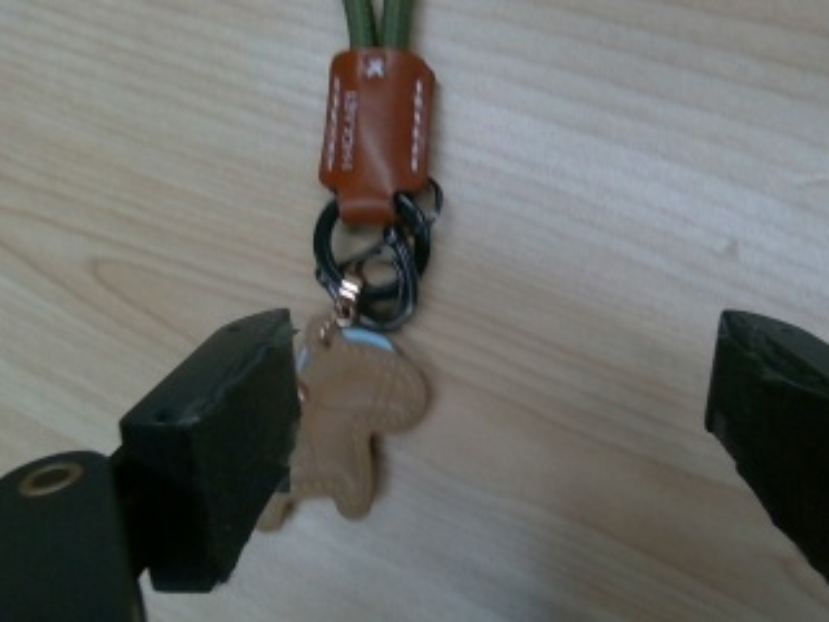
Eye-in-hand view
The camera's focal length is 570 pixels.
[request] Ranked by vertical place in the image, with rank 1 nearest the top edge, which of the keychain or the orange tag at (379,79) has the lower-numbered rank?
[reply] The orange tag.
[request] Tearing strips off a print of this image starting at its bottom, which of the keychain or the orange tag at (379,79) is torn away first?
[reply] The keychain.
